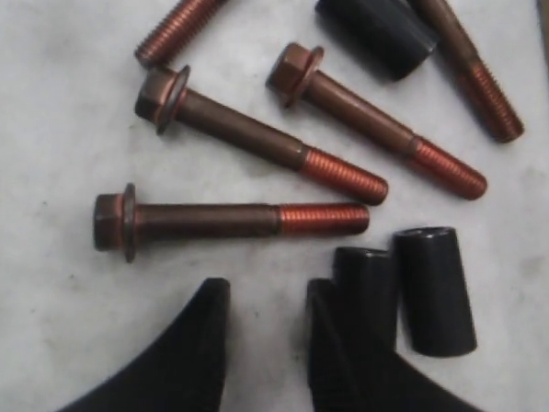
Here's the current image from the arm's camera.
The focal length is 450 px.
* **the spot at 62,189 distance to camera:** 12.1 cm
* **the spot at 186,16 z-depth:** 12.0 cm
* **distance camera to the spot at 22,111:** 12.0 cm
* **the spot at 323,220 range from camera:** 12.6 cm
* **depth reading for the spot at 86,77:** 12.3 cm
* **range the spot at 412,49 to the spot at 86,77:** 9.1 cm
